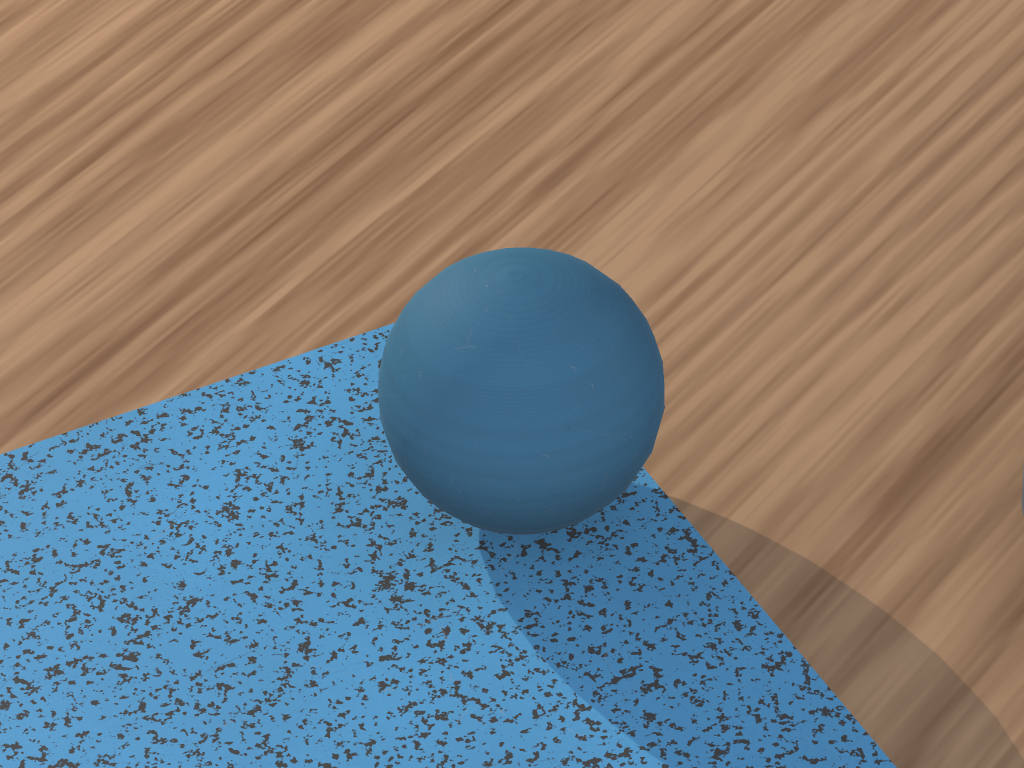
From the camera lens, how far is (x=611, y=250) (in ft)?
2.687

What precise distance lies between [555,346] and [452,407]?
0.90 inches

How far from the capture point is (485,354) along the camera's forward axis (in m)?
0.709

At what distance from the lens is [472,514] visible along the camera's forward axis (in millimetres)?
724

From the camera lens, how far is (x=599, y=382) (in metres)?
0.711

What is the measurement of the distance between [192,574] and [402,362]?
0.063 m

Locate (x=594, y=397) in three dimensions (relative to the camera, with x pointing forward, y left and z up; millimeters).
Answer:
(711, -16, -3)

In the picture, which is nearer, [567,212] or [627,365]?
[627,365]

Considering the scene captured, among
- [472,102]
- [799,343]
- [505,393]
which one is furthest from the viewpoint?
[472,102]

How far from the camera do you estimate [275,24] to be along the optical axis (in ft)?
2.940

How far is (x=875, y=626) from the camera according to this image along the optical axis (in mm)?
720

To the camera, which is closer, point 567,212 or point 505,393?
point 505,393

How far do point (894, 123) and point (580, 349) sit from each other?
16.9cm

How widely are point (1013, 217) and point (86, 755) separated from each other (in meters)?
0.251

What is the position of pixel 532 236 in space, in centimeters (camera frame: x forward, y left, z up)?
(82.4, -0.5, 3.3)

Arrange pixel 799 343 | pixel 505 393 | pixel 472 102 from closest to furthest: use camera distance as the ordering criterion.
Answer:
pixel 505 393 → pixel 799 343 → pixel 472 102

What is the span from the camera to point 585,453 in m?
0.713

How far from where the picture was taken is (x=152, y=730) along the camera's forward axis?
705 mm

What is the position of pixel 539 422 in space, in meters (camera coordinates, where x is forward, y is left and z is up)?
(0.708, -0.005, -0.007)

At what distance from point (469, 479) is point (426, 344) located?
27 millimetres

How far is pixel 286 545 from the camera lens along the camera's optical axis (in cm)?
74.5

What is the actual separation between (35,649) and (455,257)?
14.8 cm
